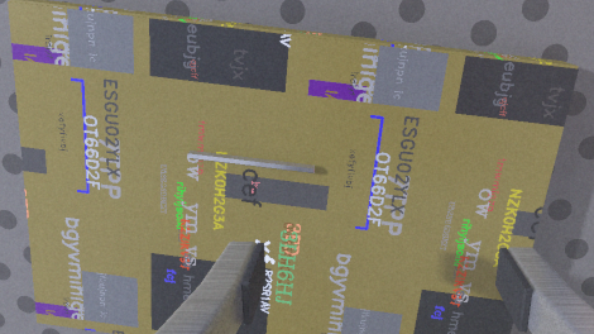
In a straight line, how far is the driver bit at pixel x=252, y=162 from the fingertips?
A) 69 mm
B) 41 mm
C) 24 mm
A)

In a straight line, how far is the book at pixel x=330, y=234 from the fingertips?
A) 52 mm
B) 28 mm
C) 97 mm
A)

